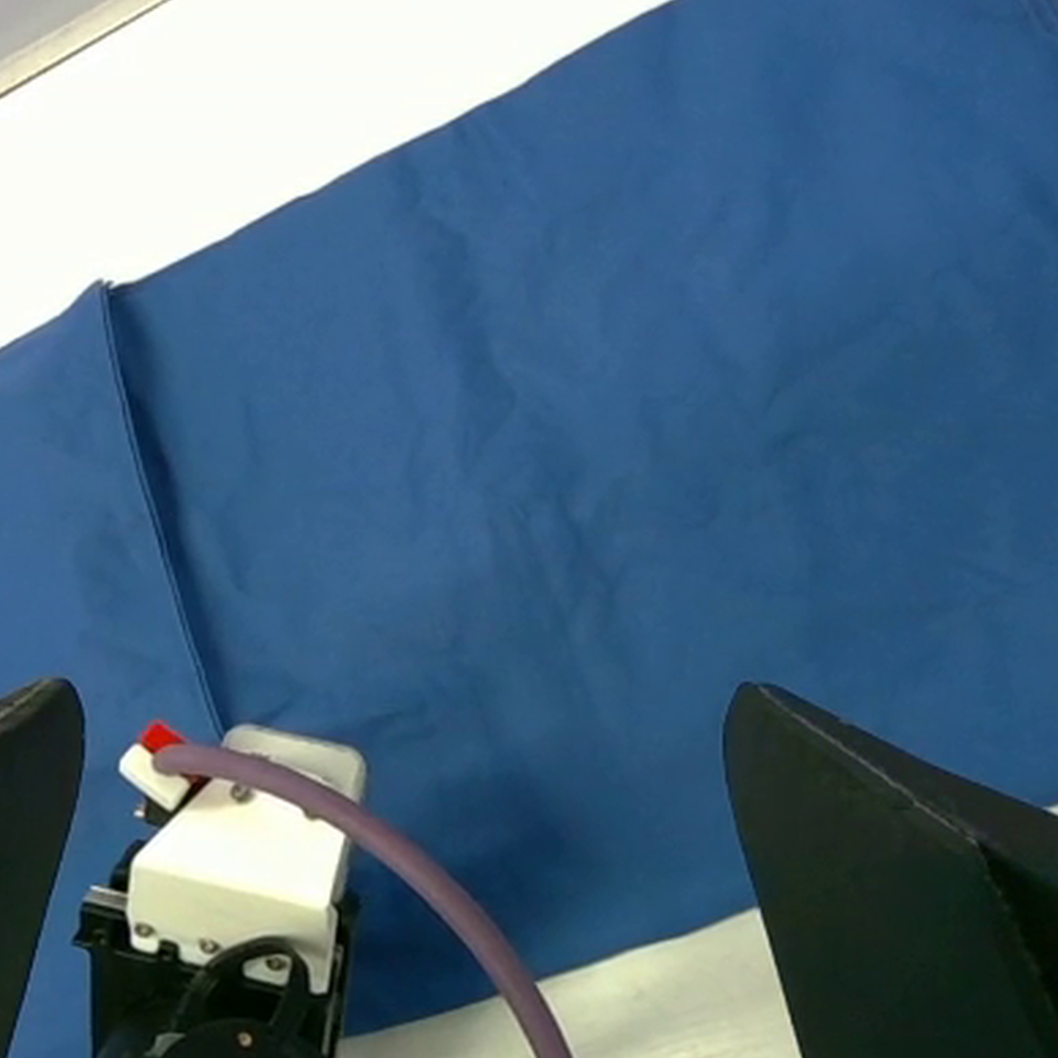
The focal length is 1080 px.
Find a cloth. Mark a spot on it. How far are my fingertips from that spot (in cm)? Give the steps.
Where the fingertips would meet: pixel (382, 688), depth ≈ 14.9 cm
Cloth: pixel (800, 344), depth ≈ 43.0 cm
Forward = object depth - fingertip depth = 43.0 - 14.9 = 28.1 cm
Right of the fingertips ≈ 16.2 cm
Down from the fingertips ≈ -10.2 cm
Straight-line distance = sqrt(forward^2 + right^2 + down^2) = sqrt(28.1^2 + 16.2^2 + (-10.2)^2) = 34.0 cm
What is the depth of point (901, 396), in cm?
41.3
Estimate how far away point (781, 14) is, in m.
0.467
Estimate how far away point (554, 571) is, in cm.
43.9
